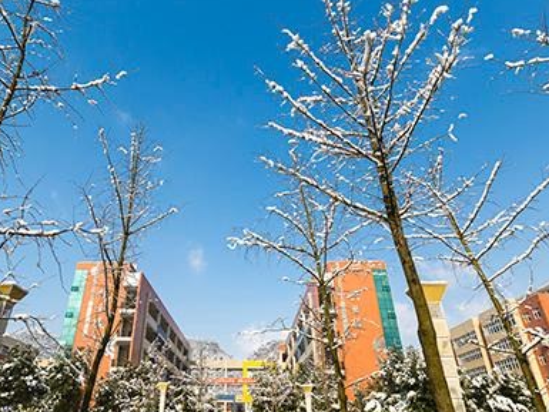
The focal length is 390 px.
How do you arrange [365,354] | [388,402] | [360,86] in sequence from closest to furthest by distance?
1. [360,86]
2. [388,402]
3. [365,354]

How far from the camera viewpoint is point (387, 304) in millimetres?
59885

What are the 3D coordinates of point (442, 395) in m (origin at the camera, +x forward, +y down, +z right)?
(5.23, 2.47, 2.14)

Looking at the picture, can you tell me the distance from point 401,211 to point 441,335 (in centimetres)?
781

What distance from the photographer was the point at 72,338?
4287 cm

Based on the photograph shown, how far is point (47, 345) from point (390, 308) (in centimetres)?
5854

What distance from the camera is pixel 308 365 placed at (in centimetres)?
4596

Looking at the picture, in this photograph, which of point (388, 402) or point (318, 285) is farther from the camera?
point (388, 402)

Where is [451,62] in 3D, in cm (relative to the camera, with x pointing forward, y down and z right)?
(645, -216, 262)

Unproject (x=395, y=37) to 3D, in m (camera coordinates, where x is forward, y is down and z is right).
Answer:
(6.79, -2.70, 1.90)

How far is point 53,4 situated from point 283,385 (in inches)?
1479

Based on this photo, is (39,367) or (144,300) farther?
(144,300)

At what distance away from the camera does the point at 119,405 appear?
102ft

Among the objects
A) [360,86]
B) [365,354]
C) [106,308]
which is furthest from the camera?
[365,354]

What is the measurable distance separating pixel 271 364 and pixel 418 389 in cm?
2262

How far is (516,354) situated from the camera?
1214 cm

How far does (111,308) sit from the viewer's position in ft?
34.5

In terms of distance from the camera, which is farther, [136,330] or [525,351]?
[136,330]

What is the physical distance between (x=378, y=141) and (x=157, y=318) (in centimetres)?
4967

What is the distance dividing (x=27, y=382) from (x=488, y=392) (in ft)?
115

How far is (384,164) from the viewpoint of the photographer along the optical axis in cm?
673

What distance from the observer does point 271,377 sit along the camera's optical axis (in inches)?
1442

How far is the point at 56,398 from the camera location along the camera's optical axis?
3023 cm
